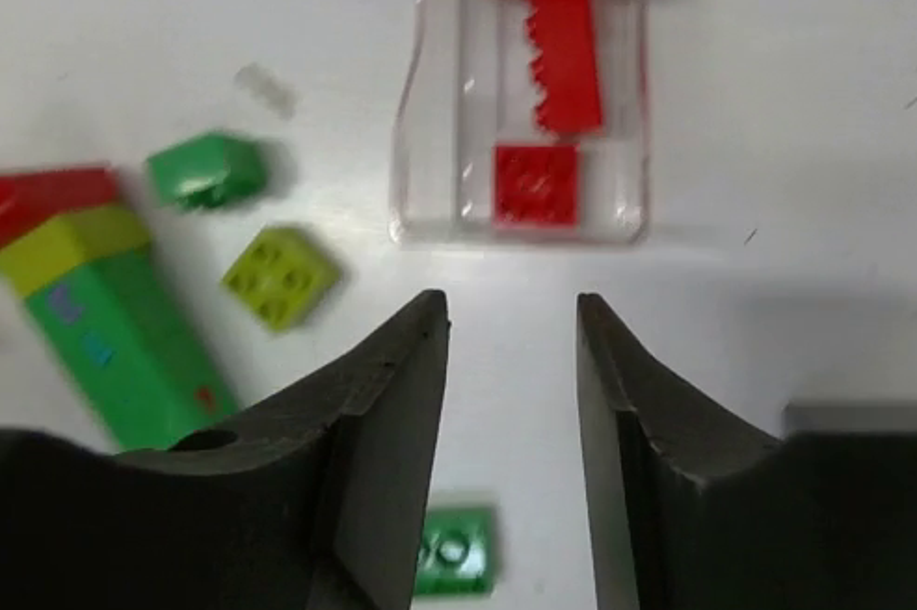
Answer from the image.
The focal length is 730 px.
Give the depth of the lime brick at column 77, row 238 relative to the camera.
262 millimeters
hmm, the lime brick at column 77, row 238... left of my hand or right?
left
